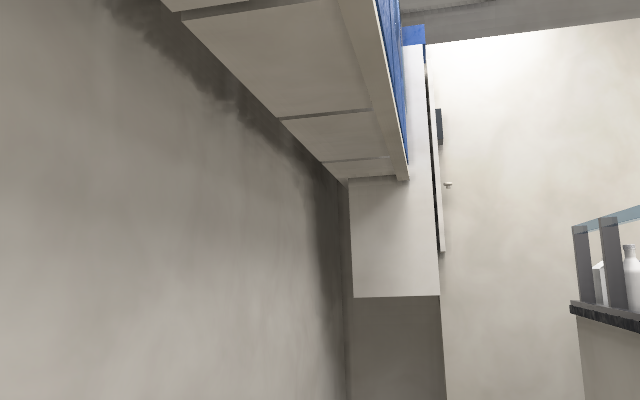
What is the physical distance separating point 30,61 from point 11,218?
296mm

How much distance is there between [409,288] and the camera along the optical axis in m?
2.91

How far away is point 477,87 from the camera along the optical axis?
3.29 meters

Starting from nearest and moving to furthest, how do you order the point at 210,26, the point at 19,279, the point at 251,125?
the point at 19,279, the point at 210,26, the point at 251,125

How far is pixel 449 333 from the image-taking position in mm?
3116

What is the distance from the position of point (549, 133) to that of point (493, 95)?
421 millimetres

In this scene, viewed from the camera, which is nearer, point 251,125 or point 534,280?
point 251,125

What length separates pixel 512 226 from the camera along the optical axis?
3.13 meters

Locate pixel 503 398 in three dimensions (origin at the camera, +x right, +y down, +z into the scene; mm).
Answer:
(1094, 1183, 3002)

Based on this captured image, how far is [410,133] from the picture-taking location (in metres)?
3.04

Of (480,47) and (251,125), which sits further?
(480,47)

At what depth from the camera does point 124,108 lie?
4.004 ft

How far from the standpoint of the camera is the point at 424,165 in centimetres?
299.2

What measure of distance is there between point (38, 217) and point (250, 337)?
1.17 m

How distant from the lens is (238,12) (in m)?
1.12

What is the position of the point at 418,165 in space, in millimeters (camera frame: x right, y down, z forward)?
(587, -205, 3000)

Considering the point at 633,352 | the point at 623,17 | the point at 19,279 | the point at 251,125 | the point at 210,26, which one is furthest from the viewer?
the point at 623,17

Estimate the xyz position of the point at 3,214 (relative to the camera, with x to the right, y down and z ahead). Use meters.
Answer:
(-0.533, 0.024, 0.848)

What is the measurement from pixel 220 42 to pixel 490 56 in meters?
2.52

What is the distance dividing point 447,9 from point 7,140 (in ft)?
13.00

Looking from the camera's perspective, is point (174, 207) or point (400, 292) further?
point (400, 292)

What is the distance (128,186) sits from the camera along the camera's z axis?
1.21 m

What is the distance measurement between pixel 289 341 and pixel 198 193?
1.17m
